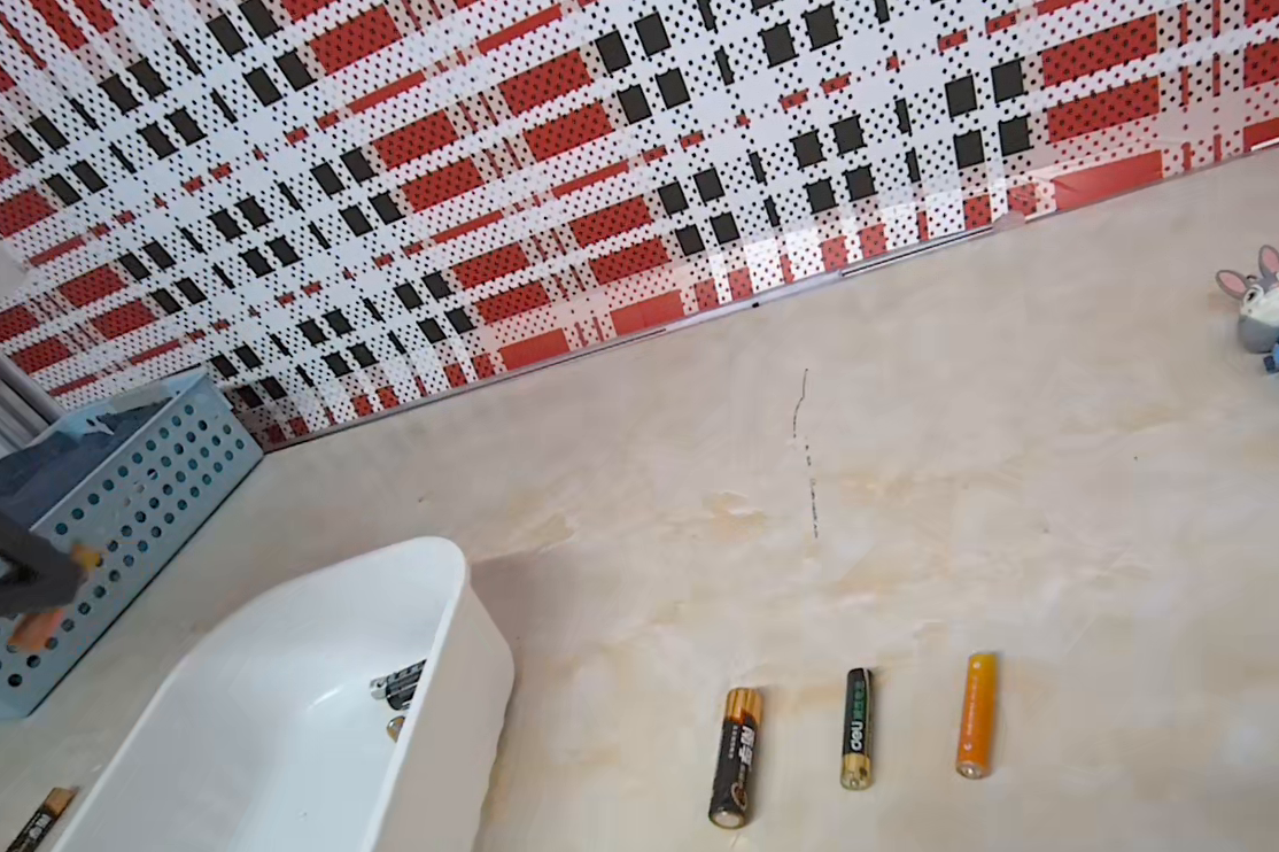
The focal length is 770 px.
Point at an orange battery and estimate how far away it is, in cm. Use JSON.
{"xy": [977, 719], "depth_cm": 26.8}
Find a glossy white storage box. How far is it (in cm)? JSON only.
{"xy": [265, 843], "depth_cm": 35.5}
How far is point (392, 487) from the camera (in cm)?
57.7
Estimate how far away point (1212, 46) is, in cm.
48.3
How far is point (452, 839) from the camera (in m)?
0.291
